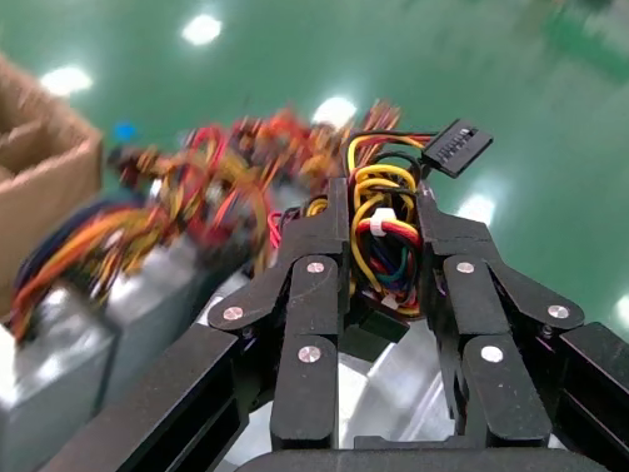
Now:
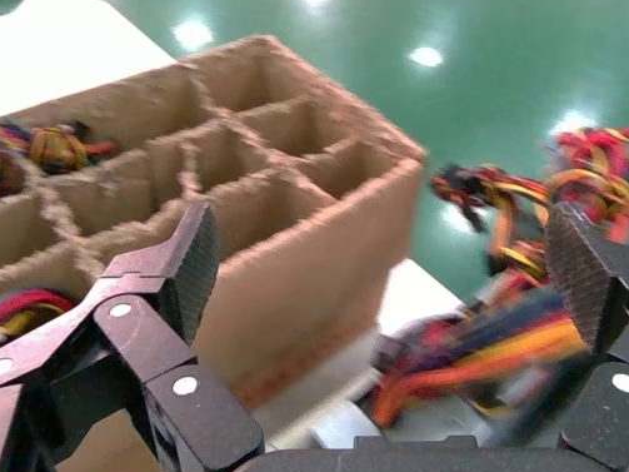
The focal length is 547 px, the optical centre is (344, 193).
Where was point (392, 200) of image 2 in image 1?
[64, 178]
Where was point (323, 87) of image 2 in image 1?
[10, 73]
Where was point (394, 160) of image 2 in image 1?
[72, 143]
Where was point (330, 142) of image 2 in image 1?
[19, 123]
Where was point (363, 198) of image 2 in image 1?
[32, 177]
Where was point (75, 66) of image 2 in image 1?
out of view
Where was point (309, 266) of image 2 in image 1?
out of view
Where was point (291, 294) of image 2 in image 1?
out of view
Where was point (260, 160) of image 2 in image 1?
out of view
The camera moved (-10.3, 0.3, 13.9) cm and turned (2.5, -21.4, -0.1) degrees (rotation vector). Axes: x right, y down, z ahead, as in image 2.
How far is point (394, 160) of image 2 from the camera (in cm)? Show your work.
In image 1: (72, 143)
Lens distortion: small
Corrected for the turn = (72, 143) rotated by (-2.5, 21.4, 0.1) degrees = (296, 171)
Shift in x = 296 - 394 = -98 px
Pixels from centre = 296 - 344 = -48 px
Depth = (focal length · move right - pixels from centre · move ahead) / shift = (547 · (-10.3) - (-48) · 13.9) / (-98) = (-5634.1 - (-667.2)) / (-98) = -4966.9 / (-98) = 50.7 cm
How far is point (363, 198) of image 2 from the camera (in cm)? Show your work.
In image 1: (32, 177)
Lens distortion: small
Corrected for the turn = (32, 177) rotated by (-2.5, 21.4, 0.1) degrees = (264, 201)
Shift in x = 264 - 363 = -99 px
Pixels from centre = 264 - 344 = -80 px
Depth = (focal length · move right - pixels from centre · move ahead) / shift = (547 · (-10.3) - (-80) · 13.9) / (-99) = (-5634.1 - (-1112)) / (-99) = -4522.1 / (-99) = 45.7 cm
